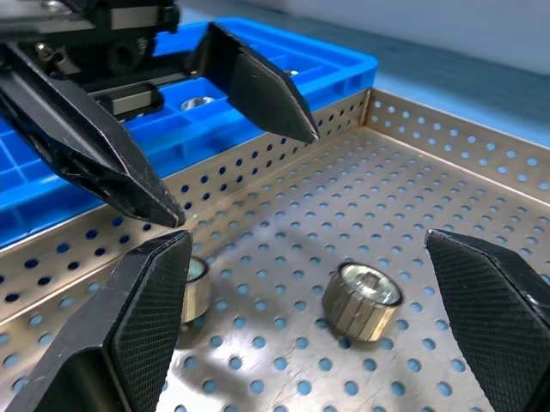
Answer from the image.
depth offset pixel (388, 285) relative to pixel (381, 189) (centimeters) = -9.5
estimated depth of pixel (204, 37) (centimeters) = 14.8
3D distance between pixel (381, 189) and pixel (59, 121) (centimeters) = 22.0
